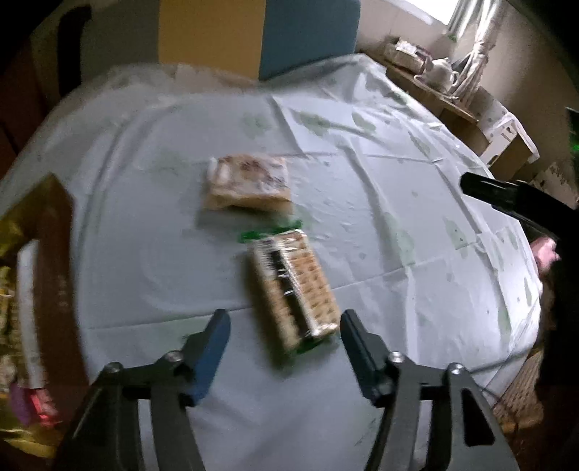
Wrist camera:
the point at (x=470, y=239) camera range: 24.9 cm
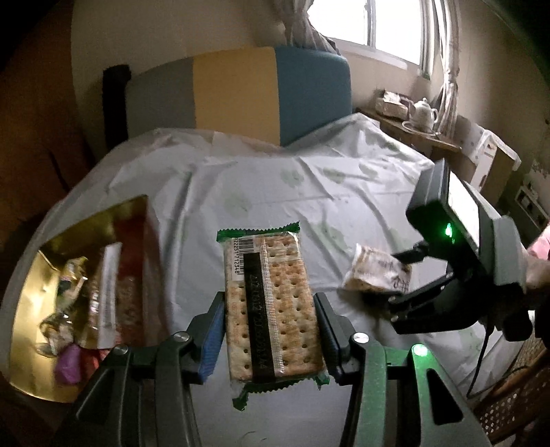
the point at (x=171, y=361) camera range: 6.0 cm
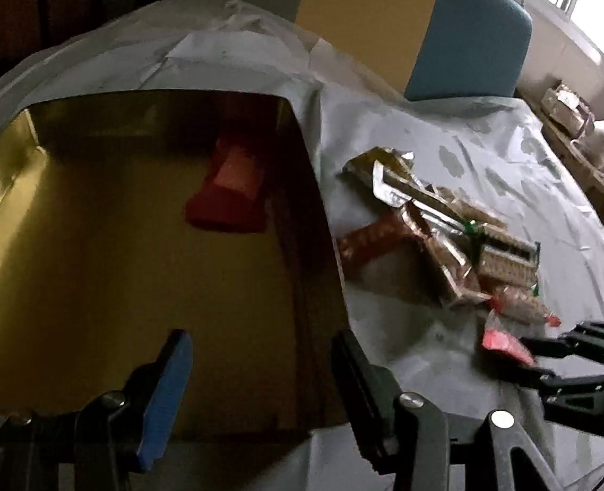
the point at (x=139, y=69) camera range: 37.6 cm
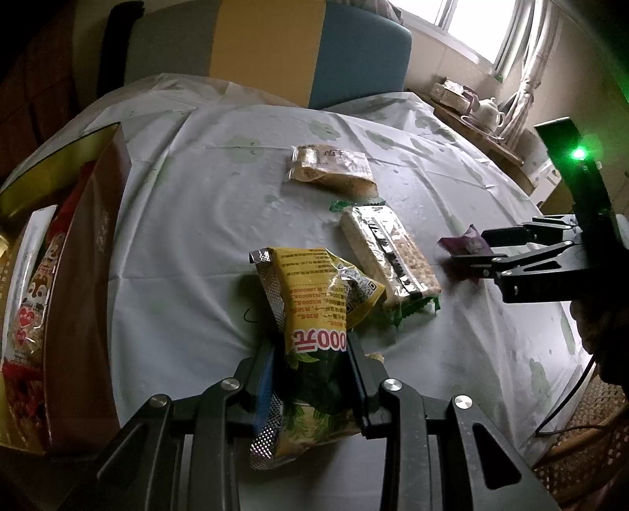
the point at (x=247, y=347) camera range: 12.3 cm
